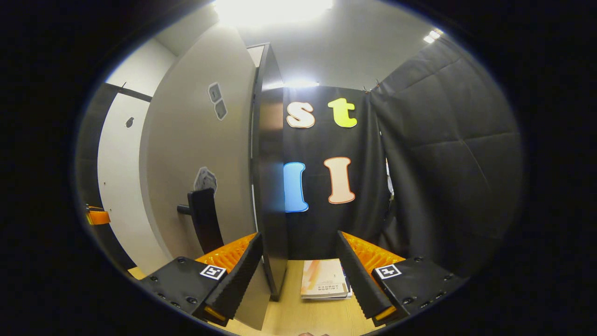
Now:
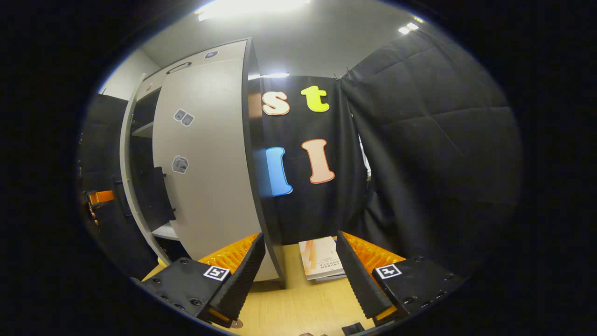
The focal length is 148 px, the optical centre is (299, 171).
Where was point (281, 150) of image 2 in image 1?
[302, 166]
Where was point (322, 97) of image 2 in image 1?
[349, 111]
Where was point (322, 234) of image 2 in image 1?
[331, 254]
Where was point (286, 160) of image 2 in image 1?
[305, 177]
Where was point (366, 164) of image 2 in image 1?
[390, 187]
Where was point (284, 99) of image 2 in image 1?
[310, 111]
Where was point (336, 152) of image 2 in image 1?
[360, 173]
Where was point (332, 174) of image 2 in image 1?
[352, 196]
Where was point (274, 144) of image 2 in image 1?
[295, 159]
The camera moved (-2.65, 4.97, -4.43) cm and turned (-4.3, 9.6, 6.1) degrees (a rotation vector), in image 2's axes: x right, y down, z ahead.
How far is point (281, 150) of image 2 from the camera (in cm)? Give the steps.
In image 1: (302, 166)
Lens distortion: small
Without the rotation = (302, 166) rotated by (4.3, -9.6, -6.1) degrees = (276, 156)
Disparity in y = 156 - 150 = 6 px, too small to triangulate
Depth ≈ 84.4 cm
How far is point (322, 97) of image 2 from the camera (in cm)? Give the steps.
In image 1: (349, 111)
Lens distortion: too large to triangulate
Depth ≈ 102.1 cm
